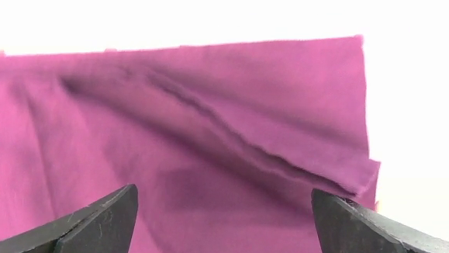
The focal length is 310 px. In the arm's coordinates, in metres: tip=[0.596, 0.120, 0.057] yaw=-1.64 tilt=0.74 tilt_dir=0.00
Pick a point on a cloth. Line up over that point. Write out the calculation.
Cloth: pixel (225, 133)
Going straight down, the gripper lands at: (228, 177)
Error right in the picture ≈ -0.002 m
Error up in the picture ≈ 0.026 m
Picture right, in the arm's axes = (cos(yaw), sin(yaw)) = (cos(-1.64), sin(-1.64)) = (-0.069, -0.998)
Picture up, in the arm's axes = (-sin(yaw), cos(yaw)) = (0.998, -0.069)
Move = error right · picture right + error up · picture up = -0.002 · (-0.069, -0.998) + 0.026 · (0.998, -0.069) = (0.026, 0.000) m
New position = tip + move = (0.596, 0.120) + (0.026, 0.000) = (0.622, 0.120) m
Length of the move = √(0.026² + 0.000²) = 0.026 m
Lined up to begin with (within 0.02 m)? 0.026 ≥ 0.02, so no
